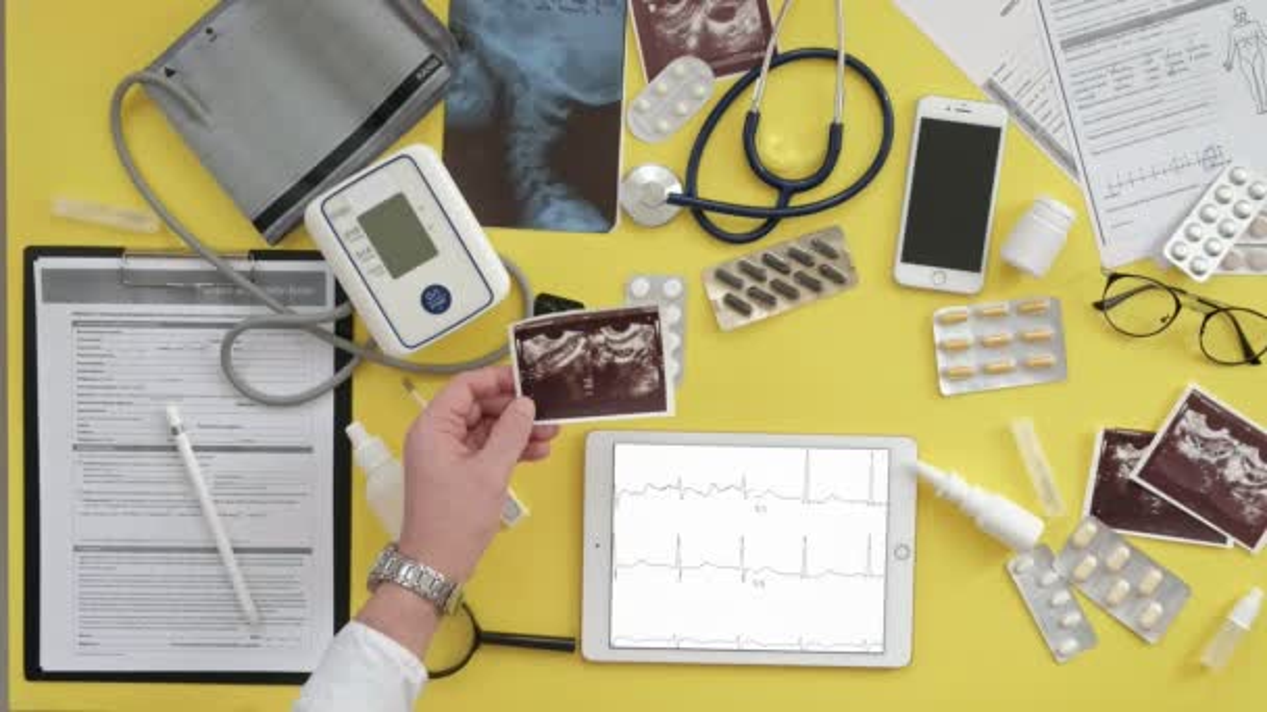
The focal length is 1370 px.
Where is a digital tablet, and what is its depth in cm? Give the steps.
Location: (749, 548)
Edges: (586, 548), (911, 552)
Size in the image = √((911 − 586)² + (552 − 548)²) = 325 px
Physical size ≈ 23.7 cm
Distance = focal length × physical size ÷ size in the image = 1370 × 23.7 ÷ 325 = 99.9 cm
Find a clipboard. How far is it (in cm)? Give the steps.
Location: (32, 477)
Edges: (115, 248), (203, 681)
Size in the image = √((203 − 115)² + (681 − 248)²) = 442 px
Physical size ≈ 32.4 cm
Distance = focal length × physical size ÷ size in the image = 1370 × 32.4 ÷ 442 = 100.4 cm
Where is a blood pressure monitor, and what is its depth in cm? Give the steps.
Location: (407, 250)
Edges: (357, 173), (459, 327)
Size in the image = √((459 − 357)² + (327 − 173)²) = 185 px
Physical size ≈ 12.7 cm
Distance = focal length × physical size ÷ size in the image = 1370 × 12.7 ÷ 185 = 94.0 cm
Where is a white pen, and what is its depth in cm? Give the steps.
Location: (211, 513)
Edges: (167, 407), (255, 623)
Size in the image = √((255 − 167)² + (623 − 407)²) = 233 px
Physical size ≈ 16.9 cm
Distance = focal length × physical size ÷ size in the image = 1370 × 16.9 ÷ 233 = 99.4 cm
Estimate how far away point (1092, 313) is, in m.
1.011
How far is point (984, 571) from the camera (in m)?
1.014
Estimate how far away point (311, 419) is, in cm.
99.9
